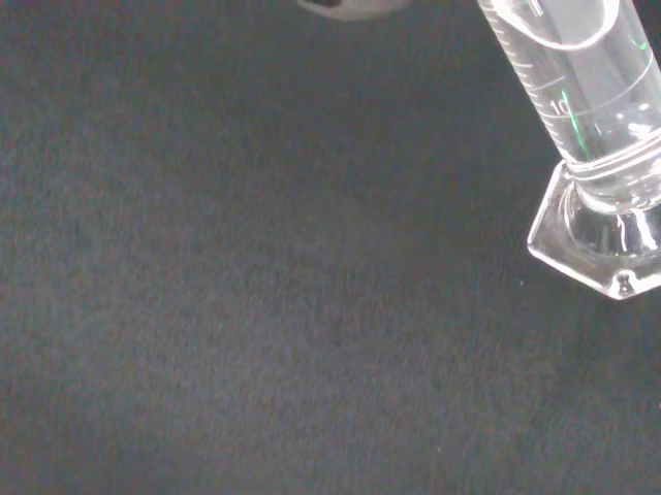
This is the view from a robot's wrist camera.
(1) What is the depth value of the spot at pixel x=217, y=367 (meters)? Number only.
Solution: 0.272
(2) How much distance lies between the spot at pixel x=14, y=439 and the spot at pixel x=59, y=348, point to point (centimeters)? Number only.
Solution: 4.8
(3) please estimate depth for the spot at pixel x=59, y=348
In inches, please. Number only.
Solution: 10.8
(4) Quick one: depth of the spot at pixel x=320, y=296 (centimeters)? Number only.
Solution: 26.5
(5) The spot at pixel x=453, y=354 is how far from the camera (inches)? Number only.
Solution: 10.5
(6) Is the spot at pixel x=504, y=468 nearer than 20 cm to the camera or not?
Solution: No
